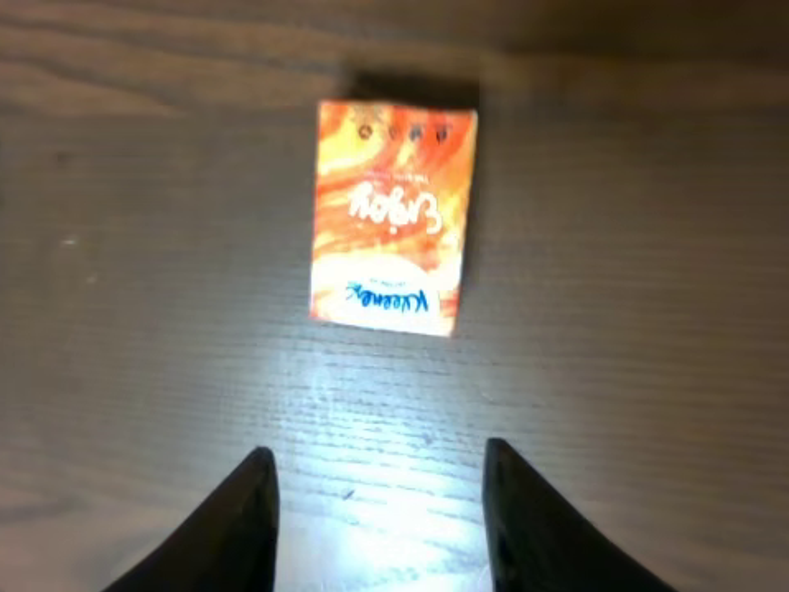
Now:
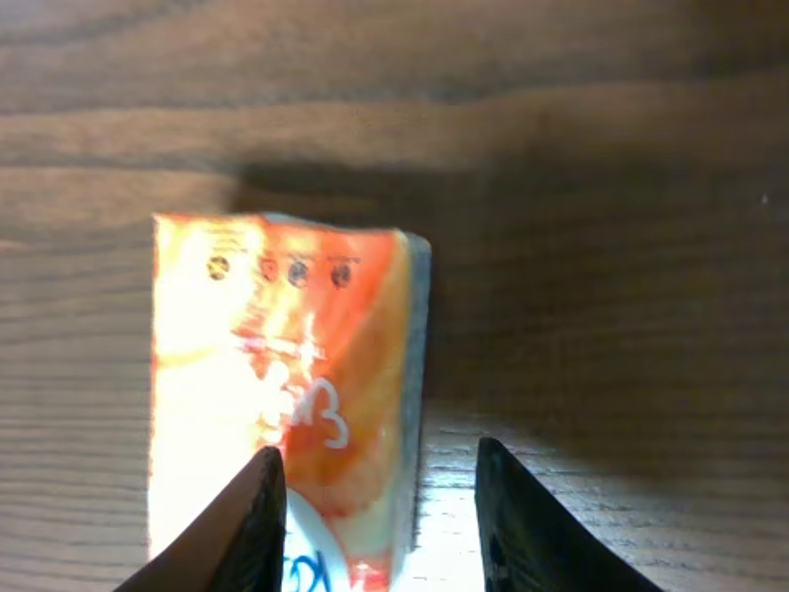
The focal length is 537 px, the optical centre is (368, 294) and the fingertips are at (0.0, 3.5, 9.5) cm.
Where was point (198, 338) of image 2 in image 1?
[349, 173]
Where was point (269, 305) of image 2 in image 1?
[395, 153]
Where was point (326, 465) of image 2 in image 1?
[427, 242]
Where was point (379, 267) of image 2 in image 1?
[463, 131]
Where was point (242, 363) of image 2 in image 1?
[376, 187]
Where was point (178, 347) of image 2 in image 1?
[337, 178]
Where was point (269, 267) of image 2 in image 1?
[396, 132]
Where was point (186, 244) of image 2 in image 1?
[345, 118]
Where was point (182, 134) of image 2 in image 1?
[328, 50]
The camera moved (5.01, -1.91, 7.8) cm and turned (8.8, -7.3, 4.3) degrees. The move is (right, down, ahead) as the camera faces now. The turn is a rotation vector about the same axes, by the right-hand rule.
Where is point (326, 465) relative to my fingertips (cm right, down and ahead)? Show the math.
In image 1: (427, 242)
Lens distortion: small
Corrected for the turn = (427, 242) rotated by (-8.8, 7.3, -4.3) degrees = (496, 318)
Parallax in x = 496 - 326 = 170 px
Pixels from centre = 496 - 368 = 128 px
Depth = (focal length * move right - pixels from centre * move ahead) / parallax = (537 * 5.01 - 128 * 7.8) / 170 = (2690.37 - 998.4) / 170 = 1691.97 / 170 = 10.0 cm
Right of the camera = (x - centre x) * depth / focal length = (326 - 368) * 10.0 / 537 = -0.8 cm
Down from the camera = (y - centre y) * depth / focal length = (465 - 294) * 10.0 / 537 = 3.2 cm
From the fingertips = (right, down, depth) - fingertips = (-0.8, 3.2, 10.0) - (0.0, 3.5, 9.5) = (-0.8, -0.3, 0.5) cm
Between the fingers? maybe
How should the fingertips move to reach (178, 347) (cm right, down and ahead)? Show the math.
In image 1: (337, 178)
Lens distortion: small
Corrected for the turn = (337, 178) rotated by (-8.8, 7.3, -4.3) degrees = (400, 262)
Parallax in x = 400 - 178 = 222 px
Pixels from centre = 400 - 368 = 32 px
Depth = (focal length * move right - pixels from centre * move ahead) / parallax = (537 * 5.01 - 32 * 7.8) / 222 = (2690.37 - 249.6) / 222 = 2440.77 / 222 = 11.0 cm
Right of the camera = (x - centre x) * depth / focal length = (178 - 368) * 11.0 / 537 = -3.9 cm
Down from the camera = (y - centre y) * depth / focal length = (347 - 294) * 11.0 / 537 = 1.1 cm
From the fingertips = (right, down, depth) - fingertips = (-3.9, 1.1, 11.0) - (0.0, 3.5, 9.5) = (-3.9, -2.4, 1.5) cm
Between the fingers? no
